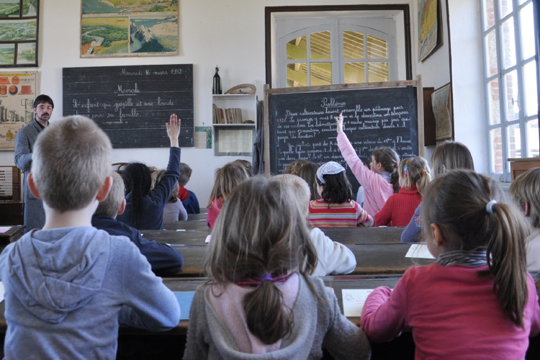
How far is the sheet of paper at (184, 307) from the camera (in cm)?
127.3
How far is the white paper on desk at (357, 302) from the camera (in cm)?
127.1
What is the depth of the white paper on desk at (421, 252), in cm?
179.9
